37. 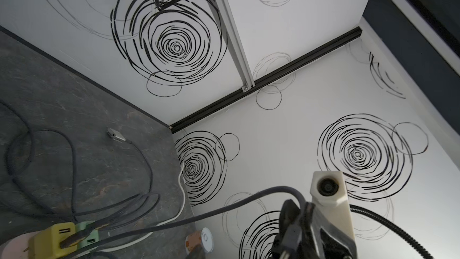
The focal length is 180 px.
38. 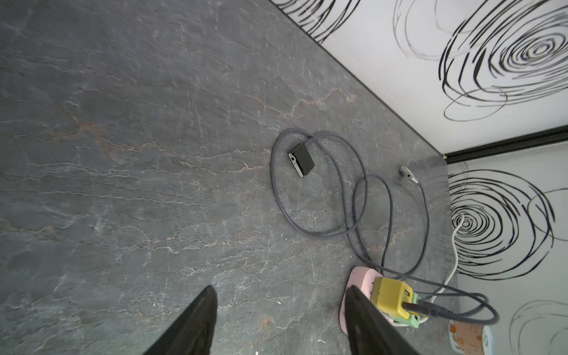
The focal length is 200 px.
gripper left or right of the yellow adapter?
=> Left.
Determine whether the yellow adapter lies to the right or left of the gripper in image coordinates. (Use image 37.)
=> Left.
